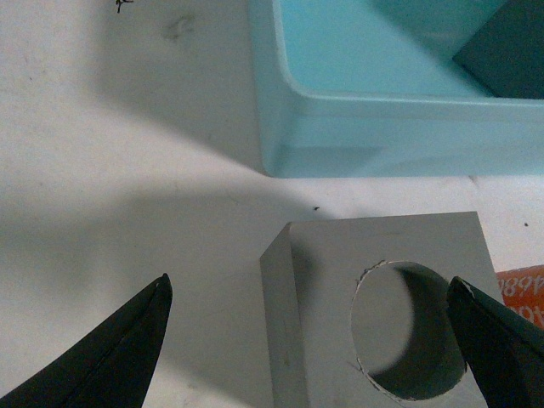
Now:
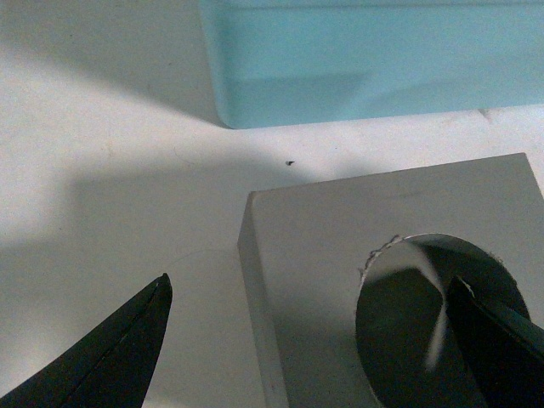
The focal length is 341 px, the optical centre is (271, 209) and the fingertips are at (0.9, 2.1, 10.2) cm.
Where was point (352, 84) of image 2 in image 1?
[371, 155]
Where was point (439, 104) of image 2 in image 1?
[436, 171]
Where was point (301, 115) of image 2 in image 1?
[329, 171]
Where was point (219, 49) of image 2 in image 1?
[281, 128]
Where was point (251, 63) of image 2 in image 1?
[303, 138]
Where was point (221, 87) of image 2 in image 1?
[274, 149]
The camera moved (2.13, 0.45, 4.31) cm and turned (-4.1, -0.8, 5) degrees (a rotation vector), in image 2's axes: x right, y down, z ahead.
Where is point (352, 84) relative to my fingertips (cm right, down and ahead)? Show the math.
In image 1: (371, 155)
Lens distortion: small
With the camera's turn undone = (371, 155) rotated by (4.1, 0.8, -5) degrees = (371, 120)
Parallax in y = 120 − 84 = 36 px
Pixels from centre = 120 − 209 = -89 px
Depth = (focal length × move down − pixels from centre × move ahead) ÷ parallax = (341 × 0.45 − (-89) × 4.31) ÷ 36 = (153.45 − (-383.59)) ÷ 36 = 537.04 ÷ 36 = 14.9 cm
Right of the camera = (x − centre x) × depth ÷ focal length = (352 − 271) × 14.9 ÷ 341 = 3.5 cm
Down from the camera = (y − centre y) × depth ÷ focal length = (84 − 209) × 14.9 ÷ 341 = -5.5 cm
From the fingertips = (right, down, depth) − fingertips = (3.5, -5.5, 14.9) − (0.9, 2.1, 10.2) = (2.6, -7.6, 4.7) cm
Is that point where the fingertips would close? no
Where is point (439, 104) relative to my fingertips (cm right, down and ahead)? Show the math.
In image 1: (436, 171)
Lens distortion: small
With the camera's turn undone = (436, 171) rotated by (4.1, 0.8, -5) degrees = (439, 131)
Parallax in y = 131 − 104 = 27 px
Pixels from centre = 131 − 209 = -78 px
Depth = (focal length × move down − pixels from centre × move ahead) ÷ parallax = (341 × 0.45 − (-78) × 4.31) ÷ 27 = (153.45 − (-336.18)) ÷ 27 = 489.63 ÷ 27 = 18.1 cm
Right of the camera = (x − centre x) × depth ÷ focal length = (439 − 271) × 18.1 ÷ 341 = 8.9 cm
Down from the camera = (y − centre y) × depth ÷ focal length = (104 − 209) × 18.1 ÷ 341 = -5.6 cm
From the fingertips = (right, down, depth) − fingertips = (8.9, -5.6, 18.1) − (0.9, 2.1, 10.2) = (8.0, -7.7, 7.9) cm
Is that point where the fingertips would close? no
